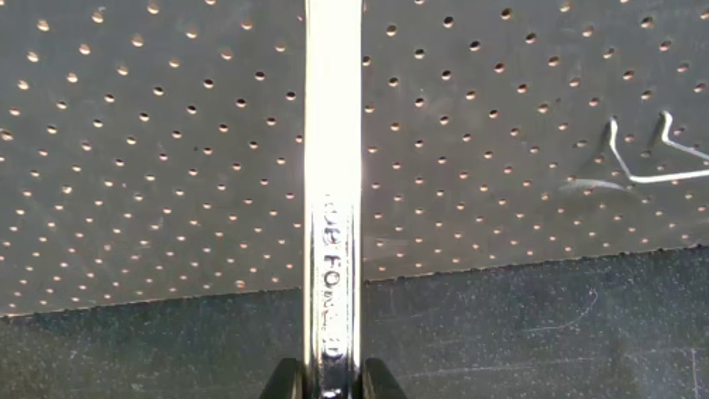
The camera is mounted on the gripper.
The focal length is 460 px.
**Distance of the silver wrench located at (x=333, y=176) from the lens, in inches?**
3.4

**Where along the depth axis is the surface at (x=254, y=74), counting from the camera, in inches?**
8.8

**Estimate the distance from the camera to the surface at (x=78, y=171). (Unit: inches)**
9.9

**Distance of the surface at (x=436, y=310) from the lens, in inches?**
12.6

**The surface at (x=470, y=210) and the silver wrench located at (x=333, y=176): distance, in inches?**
8.8

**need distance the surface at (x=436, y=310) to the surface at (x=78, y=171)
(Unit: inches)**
9.6

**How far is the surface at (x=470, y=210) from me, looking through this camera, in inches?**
11.6

